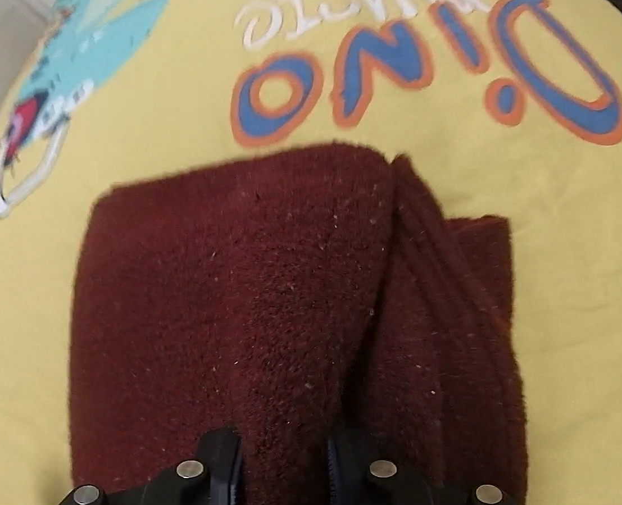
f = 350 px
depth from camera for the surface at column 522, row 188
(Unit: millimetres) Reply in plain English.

From the lens, the surface at column 522, row 188 is about 186 mm away.

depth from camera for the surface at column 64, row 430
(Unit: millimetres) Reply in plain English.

From the lens, the surface at column 64, row 430 is about 221 mm away.

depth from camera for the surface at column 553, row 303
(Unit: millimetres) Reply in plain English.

From the lens, the surface at column 553, row 303 is about 162 mm away.

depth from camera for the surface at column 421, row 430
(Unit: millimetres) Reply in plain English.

From the lens, the surface at column 421, row 430 is about 99 mm away.

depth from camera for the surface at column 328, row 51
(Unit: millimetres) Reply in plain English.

From the lens, the surface at column 328, row 51 is about 269 mm away.

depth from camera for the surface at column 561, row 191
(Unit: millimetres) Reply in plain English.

From the lens, the surface at column 561, row 191 is about 178 mm away.

